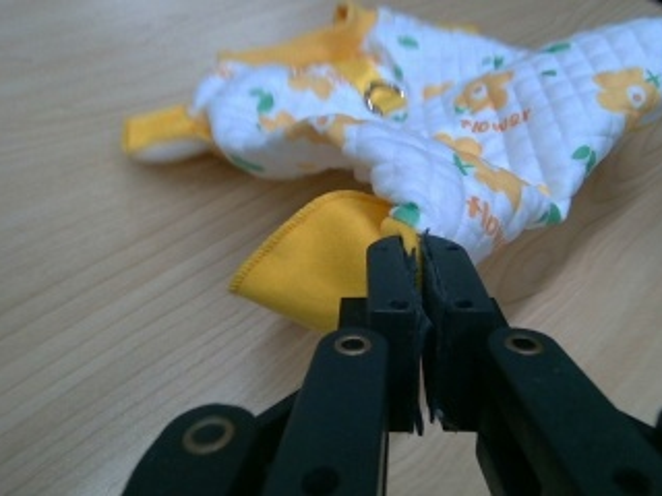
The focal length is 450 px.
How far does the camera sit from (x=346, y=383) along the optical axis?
6.3 centimetres

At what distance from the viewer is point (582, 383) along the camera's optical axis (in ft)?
0.192

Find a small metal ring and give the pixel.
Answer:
[383, 98]

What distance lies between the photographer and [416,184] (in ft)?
0.443

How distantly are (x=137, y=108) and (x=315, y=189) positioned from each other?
112 millimetres

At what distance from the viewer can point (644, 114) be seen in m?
0.169

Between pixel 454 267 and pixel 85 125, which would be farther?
pixel 85 125

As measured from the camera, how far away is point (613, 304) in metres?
0.205

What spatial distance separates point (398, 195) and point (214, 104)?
12.0 cm

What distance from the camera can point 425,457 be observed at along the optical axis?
16.2cm

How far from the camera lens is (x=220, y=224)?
0.706 feet

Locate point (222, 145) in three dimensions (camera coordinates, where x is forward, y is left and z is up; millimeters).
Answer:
(205, 48, 46)

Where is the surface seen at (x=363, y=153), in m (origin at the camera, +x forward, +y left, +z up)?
(0.154, -0.011, 0.032)

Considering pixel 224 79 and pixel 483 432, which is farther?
pixel 224 79

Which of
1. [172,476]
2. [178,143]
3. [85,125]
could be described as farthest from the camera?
[85,125]

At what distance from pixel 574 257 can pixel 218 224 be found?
0.177 m

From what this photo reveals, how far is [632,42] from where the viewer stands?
177 millimetres

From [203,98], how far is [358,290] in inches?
5.74
